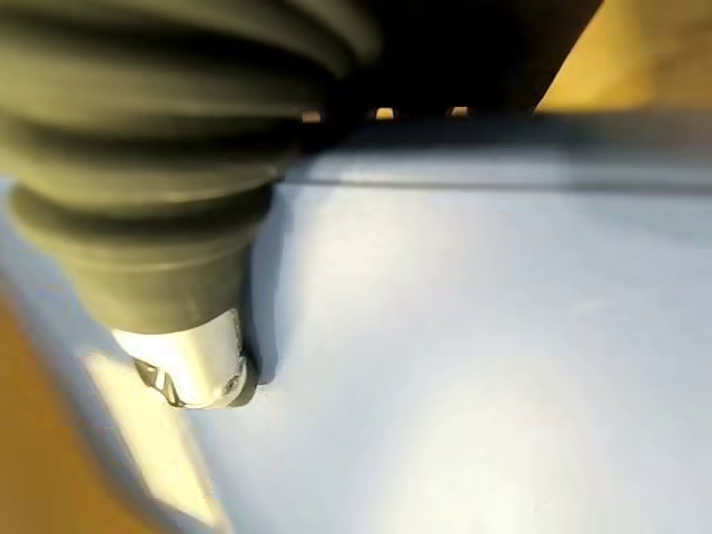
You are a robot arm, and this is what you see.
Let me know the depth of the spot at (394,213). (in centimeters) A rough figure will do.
It's roughly 7 cm from the lens.
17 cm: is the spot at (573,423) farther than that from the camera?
no
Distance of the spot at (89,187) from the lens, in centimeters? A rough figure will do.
It's 7 cm away.
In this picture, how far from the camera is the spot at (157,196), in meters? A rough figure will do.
That's 0.07 m.
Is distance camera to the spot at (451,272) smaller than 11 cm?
yes
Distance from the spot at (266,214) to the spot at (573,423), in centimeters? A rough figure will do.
About 9 cm.
